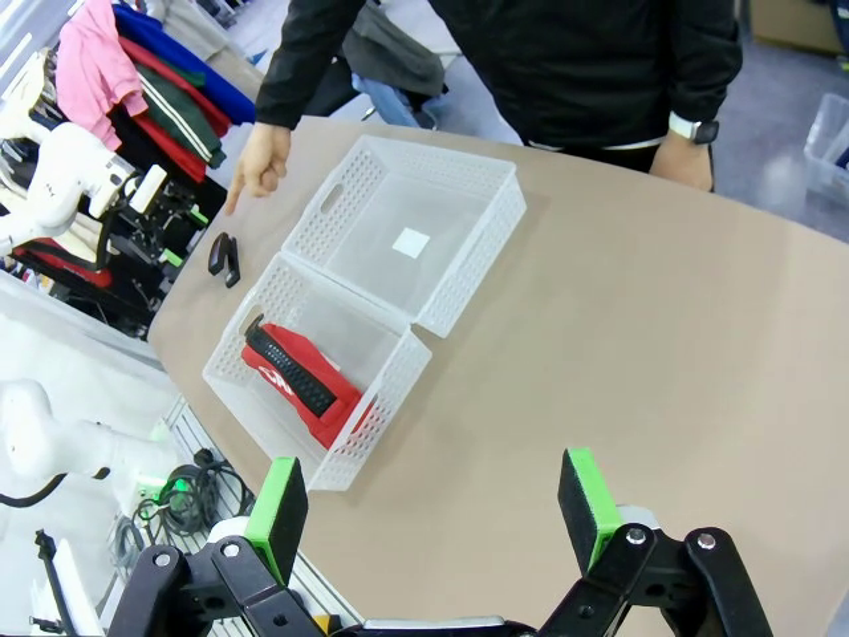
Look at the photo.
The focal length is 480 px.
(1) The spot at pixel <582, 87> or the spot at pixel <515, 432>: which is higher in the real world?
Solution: the spot at pixel <582, 87>
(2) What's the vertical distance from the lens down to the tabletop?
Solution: 44.9 centimeters
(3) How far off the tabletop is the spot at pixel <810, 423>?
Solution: 0.0 centimeters
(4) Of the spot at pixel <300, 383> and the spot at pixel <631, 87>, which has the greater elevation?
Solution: the spot at pixel <300, 383>
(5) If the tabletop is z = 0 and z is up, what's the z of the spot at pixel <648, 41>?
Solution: 9.8 centimeters
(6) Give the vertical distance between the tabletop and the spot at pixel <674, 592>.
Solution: 33.5 centimeters
